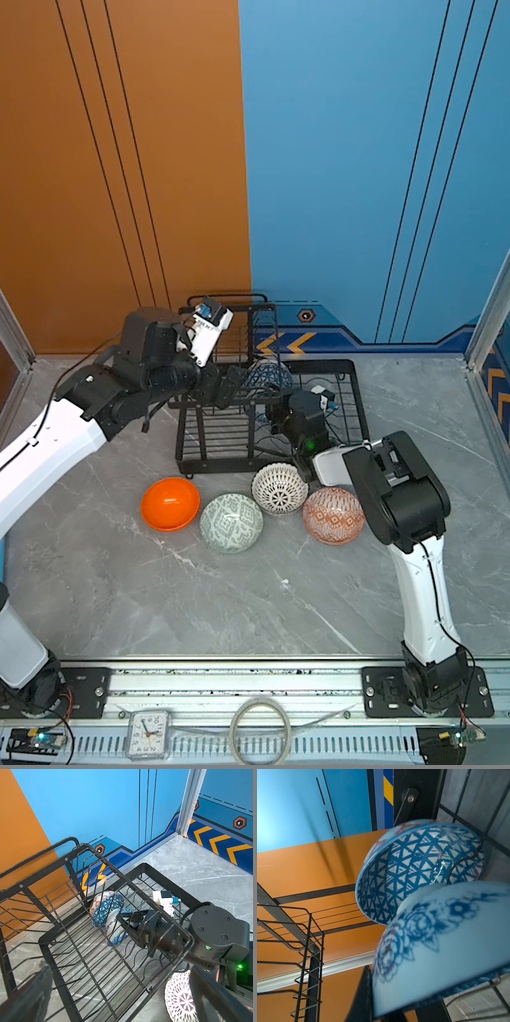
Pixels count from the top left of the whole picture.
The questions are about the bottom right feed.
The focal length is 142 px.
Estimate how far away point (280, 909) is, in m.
0.193
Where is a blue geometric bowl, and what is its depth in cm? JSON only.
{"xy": [408, 871], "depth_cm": 17.2}
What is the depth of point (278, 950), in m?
0.528
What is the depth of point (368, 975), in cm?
8.2
